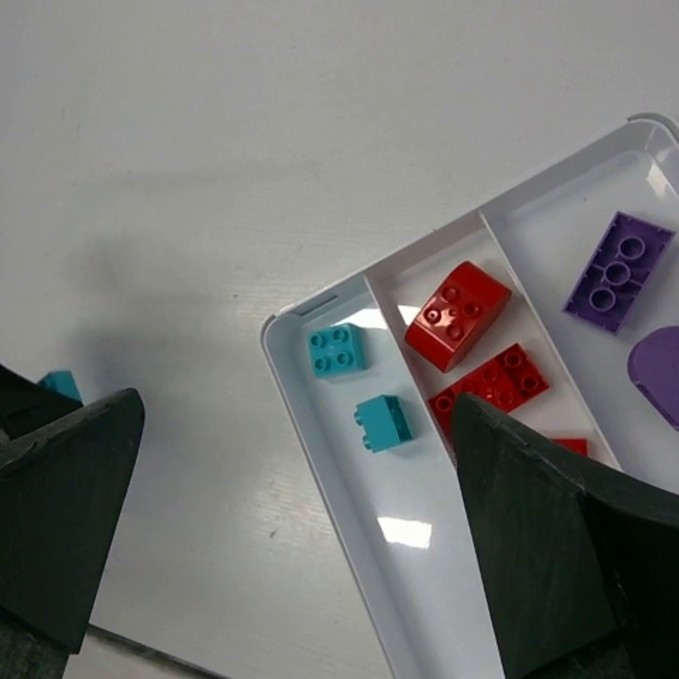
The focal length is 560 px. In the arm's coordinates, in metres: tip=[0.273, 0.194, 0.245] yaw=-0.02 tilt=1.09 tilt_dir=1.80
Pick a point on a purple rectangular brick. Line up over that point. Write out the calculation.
Purple rectangular brick: pixel (634, 244)
Where the gripper would land: (462, 416)
Gap right in the picture: about 0.102 m
Gap up in the picture: about 0.093 m
Picture right, in the arm's axes = (cos(yaw), sin(yaw)) = (cos(-0.02), sin(-0.02)) = (1.000, -0.020)
Picture up, in the arm's axes = (-sin(yaw), cos(yaw)) = (0.020, 1.000)
Move = gap right * picture right + gap up * picture up = 0.102 * (1.000, -0.020) + 0.093 * (0.020, 1.000) = (0.104, 0.091) m
New position = tip + move = (0.273, 0.194) + (0.104, 0.091) = (0.377, 0.285) m
Length of the move = sqrt(0.104^2 + 0.091^2) = 0.138 m
Lined up before the move (within 0.02 m)? 0.138 >= 0.02, so no
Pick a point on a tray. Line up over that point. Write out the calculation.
Tray: pixel (395, 502)
Where the gripper would land: (462, 416)
Gap right in the picture: about -0.045 m
Gap up in the picture: about -0.056 m
Picture right, in the arm's axes = (cos(yaw), sin(yaw)) = (cos(-0.02), sin(-0.02)) = (1.000, -0.020)
Picture up, in the arm's axes = (-sin(yaw), cos(yaw)) = (0.020, 1.000)
Move = gap right * picture right + gap up * picture up = -0.045 * (1.000, -0.020) + (-0.056) * (0.020, 1.000) = (-0.046, -0.055) m
New position = tip + move = (0.273, 0.194) + (-0.046, -0.055) = (0.227, 0.139) m
Length of the move = sqrt((-0.046)^2 + (-0.055)^2) = 0.072 m
Lined up before the move (within 0.02 m)? 0.072 >= 0.02, so no
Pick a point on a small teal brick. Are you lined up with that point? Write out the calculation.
Small teal brick: pixel (335, 347)
Where the gripper would land: (462, 416)
Gap right in the picture: about -0.076 m
Gap up in the picture: about 0.044 m
Picture right, in the arm's axes = (cos(yaw), sin(yaw)) = (cos(-0.02), sin(-0.02)) = (1.000, -0.020)
Picture up, in the arm's axes = (-sin(yaw), cos(yaw)) = (0.020, 1.000)
Move = gap right * picture right + gap up * picture up = -0.076 * (1.000, -0.020) + 0.044 * (0.020, 1.000) = (-0.075, 0.046) m
New position = tip + move = (0.273, 0.194) + (-0.075, 0.046) = (0.198, 0.240) m
Length of the move = sqrt((-0.075)^2 + 0.046^2) = 0.088 m
Lined up (within 0.02 m)? 0.088 >= 0.02, so no
